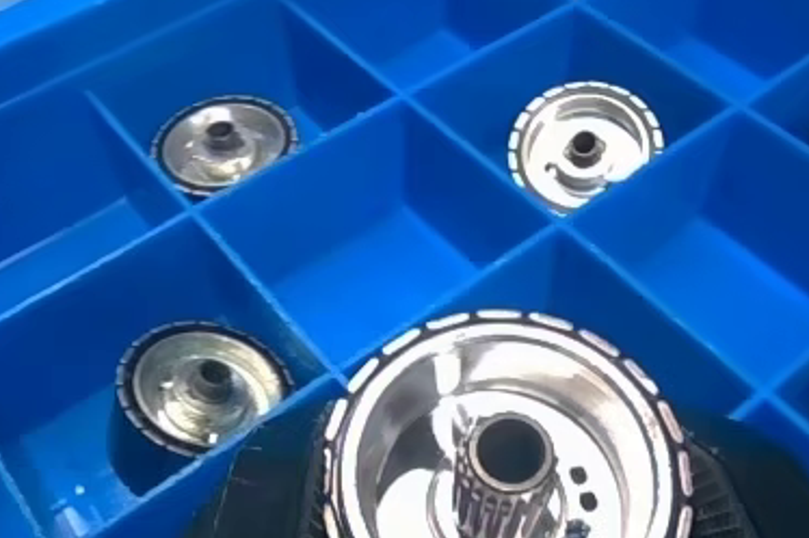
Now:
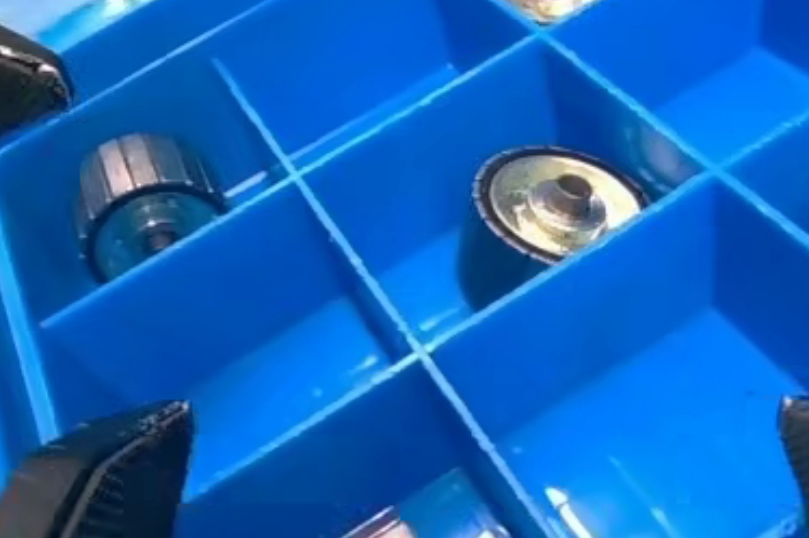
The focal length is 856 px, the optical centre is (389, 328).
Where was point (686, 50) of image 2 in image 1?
[336, 218]
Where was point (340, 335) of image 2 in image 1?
out of view
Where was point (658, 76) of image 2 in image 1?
[311, 240]
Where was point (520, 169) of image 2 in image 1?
[167, 350]
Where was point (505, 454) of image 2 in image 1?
out of view
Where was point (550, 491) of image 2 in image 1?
out of view
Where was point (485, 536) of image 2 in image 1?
out of view
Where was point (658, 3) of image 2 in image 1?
[305, 182]
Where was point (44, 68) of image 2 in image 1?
moved
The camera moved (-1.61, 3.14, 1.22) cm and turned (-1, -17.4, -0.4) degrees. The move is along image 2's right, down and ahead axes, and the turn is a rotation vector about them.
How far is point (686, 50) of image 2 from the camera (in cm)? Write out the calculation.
Same point in image 1: (336, 218)
Lens distortion: small
Without the rotation = (336, 218) rotated by (1, 17.4, 0.4) degrees = (601, 200)
Disparity in y = 200 - 50 = 150 px
Pixels from centre = 200 - 328 = -128 px
Depth = (focal length * move down - pixels from centre * move ahead) / disparity = (856 * 3.14 - (-128) * 1.22) / 150 = (2687.84 - (-156.16)) / 150 = 2844 / 150 = 19.0 cm
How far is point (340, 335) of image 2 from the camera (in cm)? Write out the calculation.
Same point in image 1: out of view, so can't triangulate
Estimated depth: about 18.2 cm
